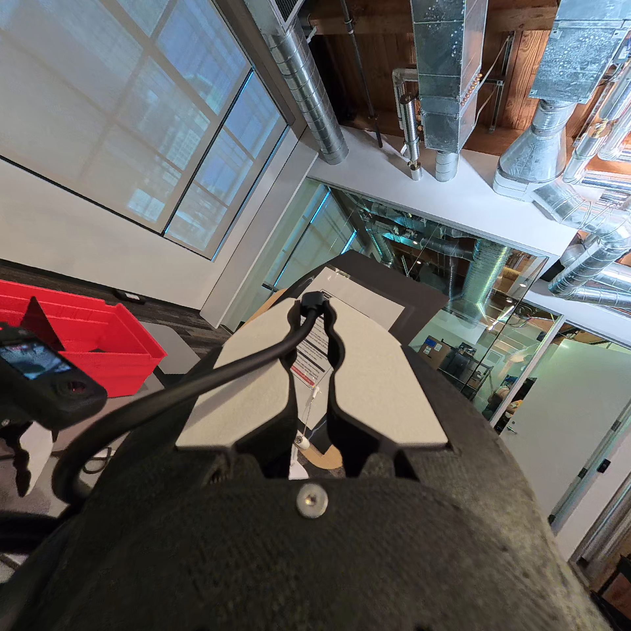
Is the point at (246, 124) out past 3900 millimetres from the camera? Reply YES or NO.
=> NO
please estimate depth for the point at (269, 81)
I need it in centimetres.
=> Its depth is about 292.6 centimetres.
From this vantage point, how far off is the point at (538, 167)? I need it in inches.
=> Looks like 80.7 inches.
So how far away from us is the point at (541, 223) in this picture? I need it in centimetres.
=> 231.6 centimetres.
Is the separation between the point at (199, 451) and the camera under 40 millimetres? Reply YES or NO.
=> NO
